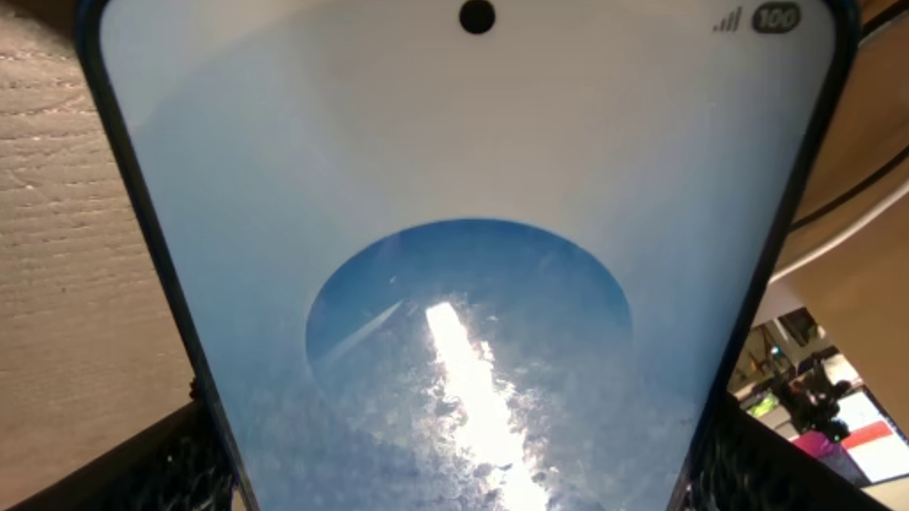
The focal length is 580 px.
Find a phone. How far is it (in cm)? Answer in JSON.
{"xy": [464, 152], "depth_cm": 6.4}
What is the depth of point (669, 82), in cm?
6.0
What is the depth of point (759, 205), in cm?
6.8
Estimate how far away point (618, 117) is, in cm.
6.2
